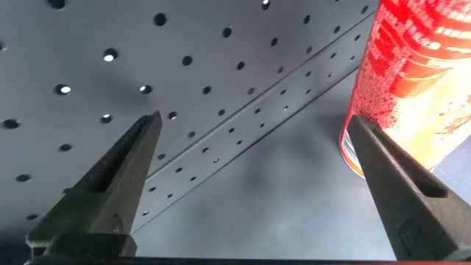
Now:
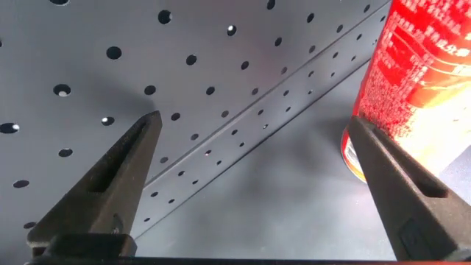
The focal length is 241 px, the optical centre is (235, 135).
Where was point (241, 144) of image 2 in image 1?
[239, 142]
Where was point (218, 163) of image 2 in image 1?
[216, 160]
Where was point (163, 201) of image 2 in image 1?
[161, 196]
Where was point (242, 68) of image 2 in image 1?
[238, 68]
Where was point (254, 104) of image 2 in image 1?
[251, 103]
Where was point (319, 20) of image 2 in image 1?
[316, 21]
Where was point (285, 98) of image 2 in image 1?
[282, 97]
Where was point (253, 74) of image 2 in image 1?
[249, 74]
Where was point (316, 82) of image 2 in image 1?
[314, 82]
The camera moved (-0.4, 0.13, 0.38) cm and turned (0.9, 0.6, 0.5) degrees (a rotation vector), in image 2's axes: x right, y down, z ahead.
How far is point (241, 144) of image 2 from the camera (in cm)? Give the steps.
In image 1: (239, 142)
Lens distortion: small
Corrected for the turn = (239, 142) rotated by (-0.9, -0.6, -0.5) degrees = (237, 146)
Parallax in x = 237 − 241 = -4 px, too small to triangulate
Depth by eye ≈ 20.3 cm
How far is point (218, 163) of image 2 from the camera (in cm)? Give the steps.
In image 1: (216, 160)
Lens distortion: small
Corrected for the turn = (216, 160) rotated by (-0.9, -0.6, -0.5) degrees = (214, 164)
Parallax in x = 214 − 218 = -4 px, too small to triangulate
Depth by eye ≈ 20.1 cm
